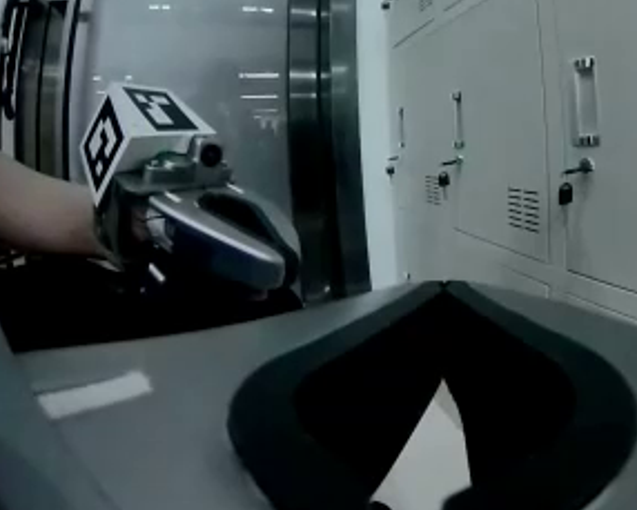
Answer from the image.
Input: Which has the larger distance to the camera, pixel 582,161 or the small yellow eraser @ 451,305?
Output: Not visible.
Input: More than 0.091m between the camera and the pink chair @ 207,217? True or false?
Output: Not in the image.
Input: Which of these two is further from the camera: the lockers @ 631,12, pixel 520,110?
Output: pixel 520,110
